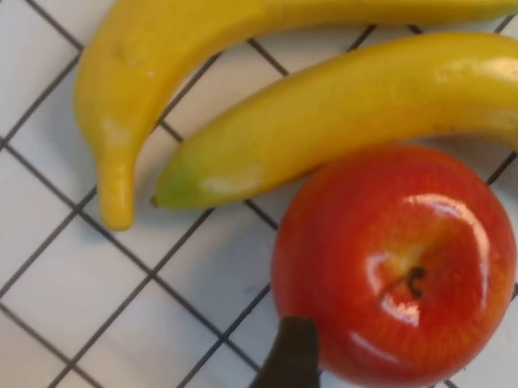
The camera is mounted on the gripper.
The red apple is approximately 6.6 centimeters in width.
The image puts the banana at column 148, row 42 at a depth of 20.1 centimeters.
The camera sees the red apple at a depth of 15.5 centimeters.
